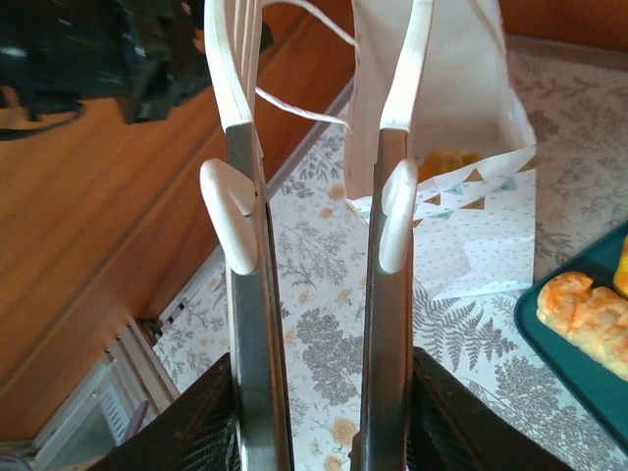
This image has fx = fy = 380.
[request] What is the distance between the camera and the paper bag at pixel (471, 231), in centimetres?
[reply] Approximately 29.0 cm.
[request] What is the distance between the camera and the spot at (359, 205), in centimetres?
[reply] Approximately 24.0 cm.
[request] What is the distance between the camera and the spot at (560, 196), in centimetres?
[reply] Approximately 43.9 cm.
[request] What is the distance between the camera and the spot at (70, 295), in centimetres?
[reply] Approximately 57.7 cm.
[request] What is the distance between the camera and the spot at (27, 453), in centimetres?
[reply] Approximately 64.3 cm.
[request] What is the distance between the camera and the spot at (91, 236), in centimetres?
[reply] Approximately 55.1 cm.
